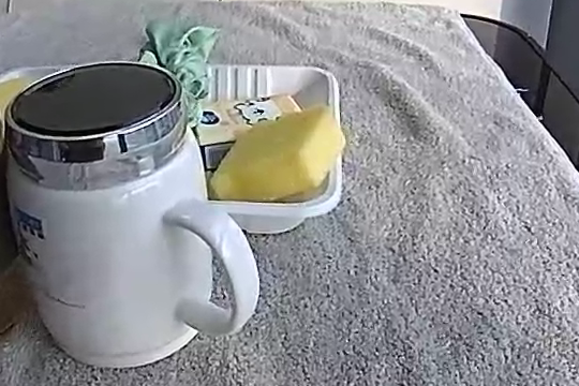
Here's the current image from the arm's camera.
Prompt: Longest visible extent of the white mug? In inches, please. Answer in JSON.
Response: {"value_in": 5.3}

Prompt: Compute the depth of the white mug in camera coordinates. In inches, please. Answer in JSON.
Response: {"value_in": 10.0}

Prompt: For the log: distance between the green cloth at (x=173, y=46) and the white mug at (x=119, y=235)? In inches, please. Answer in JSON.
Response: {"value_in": 7.3}

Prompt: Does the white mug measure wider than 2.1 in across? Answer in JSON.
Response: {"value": true}

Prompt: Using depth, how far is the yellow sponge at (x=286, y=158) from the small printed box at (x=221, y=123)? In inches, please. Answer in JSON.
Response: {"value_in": 3.2}

